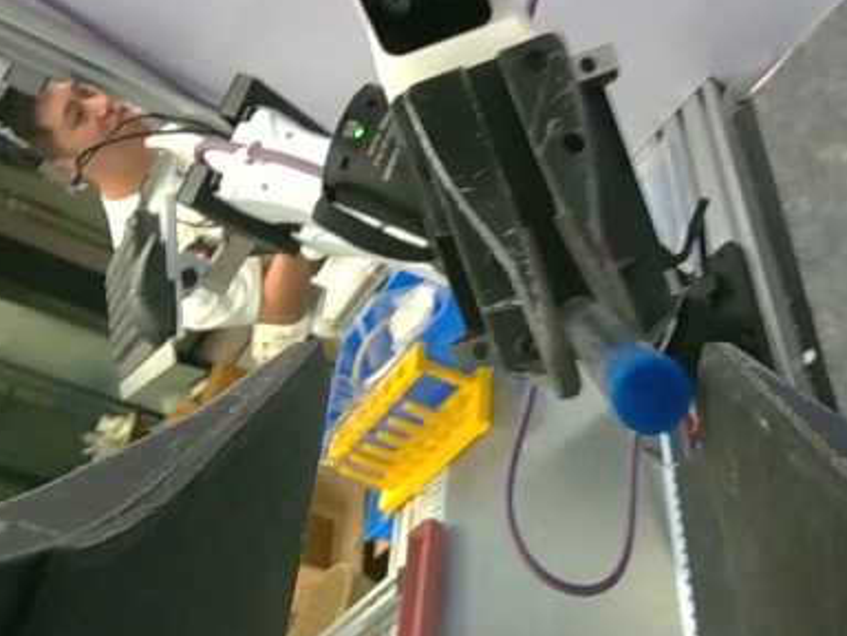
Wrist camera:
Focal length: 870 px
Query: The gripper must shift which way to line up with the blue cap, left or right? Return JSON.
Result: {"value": "right"}
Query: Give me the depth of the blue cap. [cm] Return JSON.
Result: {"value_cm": 14.4}
